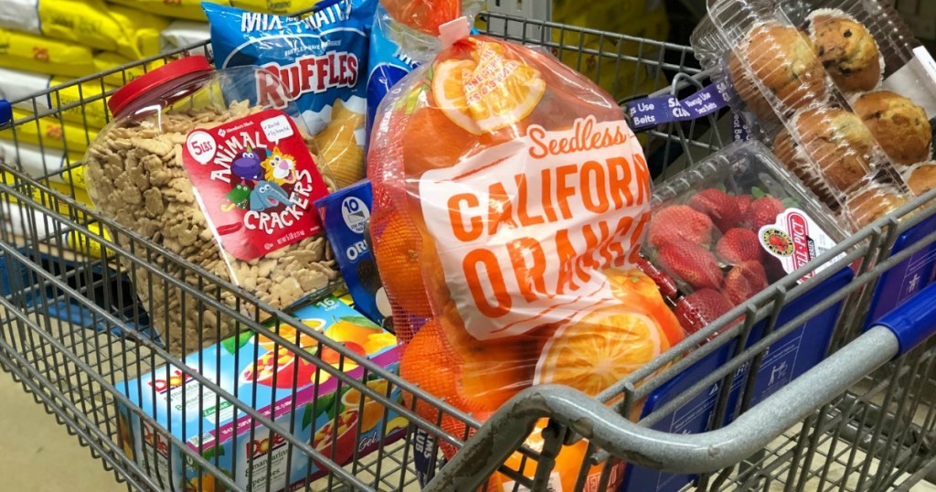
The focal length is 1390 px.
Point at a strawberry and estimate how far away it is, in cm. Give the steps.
Location: (691, 264)
Endpoints: (660, 249), (720, 280)
Size in pixels = √((720 − 660)² + (280 − 249)²) = 68 px
Physical size ≈ 6.0 cm
Distance from the camera = focal length × physical size ÷ size in pixels = 1390 × 6.0 ÷ 68 = 122.6 cm
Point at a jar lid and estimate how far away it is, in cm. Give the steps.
Location: (157, 80)
Endpoints: (108, 104), (207, 58)
Size in pixels = √((207 − 108)² + (104 − 58)²) = 109 px
Physical size ≈ 10.7 cm
Distance from the camera = focal length × physical size ÷ size in pixels = 1390 × 10.7 ÷ 109 = 136.4 cm
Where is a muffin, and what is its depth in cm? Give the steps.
Location: (777, 69)
Endpoints: (733, 51), (827, 92)
Size in pixels = √((827 − 733)² + (92 − 51)²) = 103 px
Physical size ≈ 10.3 cm
Distance from the camera = focal length × physical size ÷ size in pixels = 1390 × 10.3 ÷ 103 = 139.0 cm
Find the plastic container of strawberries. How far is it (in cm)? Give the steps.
Location: (734, 230)
Endpoints: (659, 268), (809, 191)
Size in pixels = √((809 − 659)² + (268 − 191)²) = 169 px
Physical size ≈ 15.0 cm
Distance from the camera = focal length × physical size ÷ size in pixels = 1390 × 15.0 ÷ 169 = 123.4 cm
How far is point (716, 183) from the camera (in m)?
1.322
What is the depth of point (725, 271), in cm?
119.9
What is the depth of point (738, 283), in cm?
118.8
